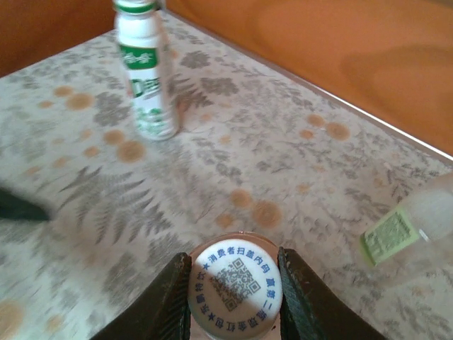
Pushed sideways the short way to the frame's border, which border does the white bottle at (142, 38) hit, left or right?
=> left
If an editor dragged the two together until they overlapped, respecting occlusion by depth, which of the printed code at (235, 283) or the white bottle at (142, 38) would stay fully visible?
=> the printed code
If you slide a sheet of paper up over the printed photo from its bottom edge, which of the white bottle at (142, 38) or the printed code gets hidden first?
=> the printed code
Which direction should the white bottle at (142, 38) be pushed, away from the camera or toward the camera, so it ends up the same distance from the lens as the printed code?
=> toward the camera
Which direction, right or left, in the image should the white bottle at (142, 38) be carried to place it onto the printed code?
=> right
